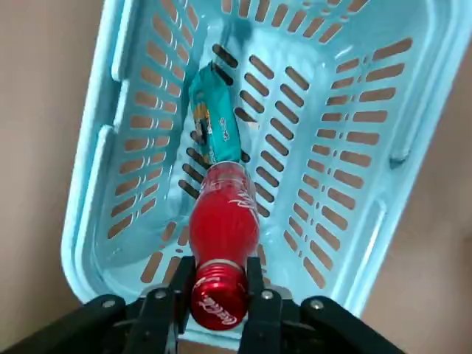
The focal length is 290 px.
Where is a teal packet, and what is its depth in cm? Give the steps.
Position in the image: (209, 92)
Edge pixels: (193, 118), (232, 110)
Apparent span = sqrt((232 - 193)**2 + (118 - 110)**2) = 40 px
Real span ~ 4.8 cm
Distance from the camera = focal length * real span / apparent span = 290 * 4.8 / 40 = 34.8 cm
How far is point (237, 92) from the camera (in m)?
0.36
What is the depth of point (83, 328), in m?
0.09
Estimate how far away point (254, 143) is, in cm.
37.4
